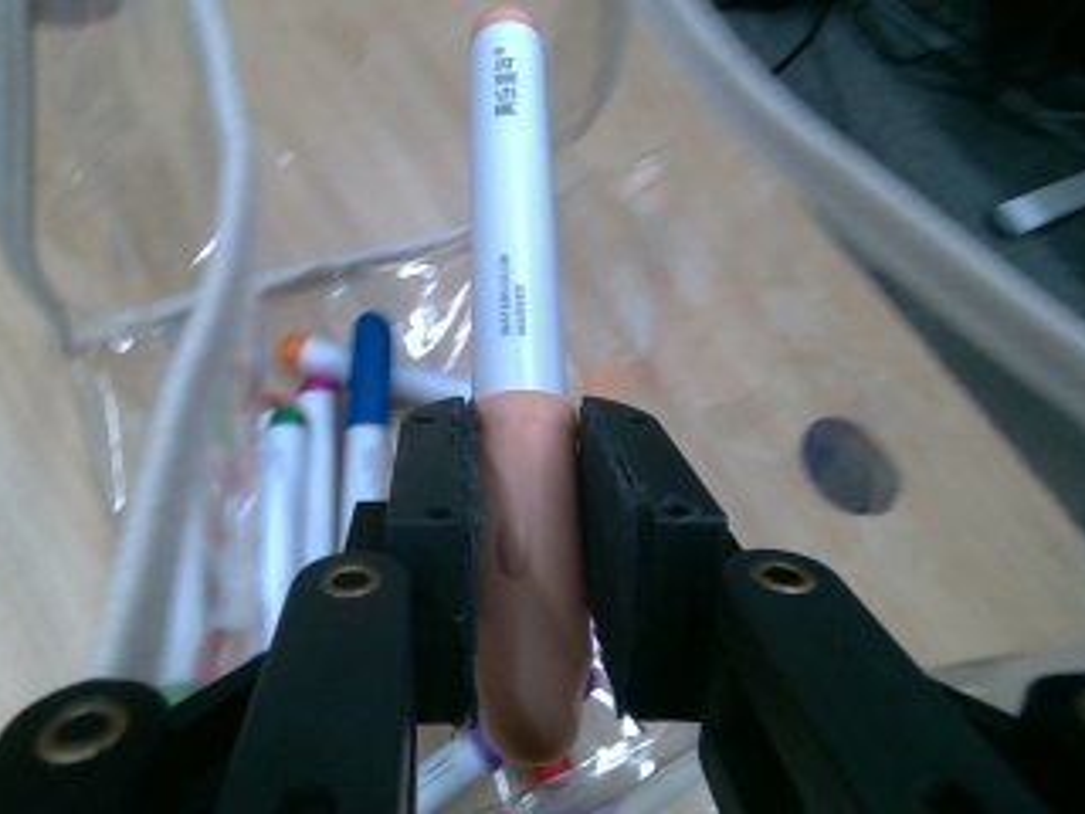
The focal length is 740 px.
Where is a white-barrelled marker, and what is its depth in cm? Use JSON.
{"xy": [517, 276], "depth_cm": 11.3}
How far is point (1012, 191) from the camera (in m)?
1.43
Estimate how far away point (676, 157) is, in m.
0.39
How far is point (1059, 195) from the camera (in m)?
1.41
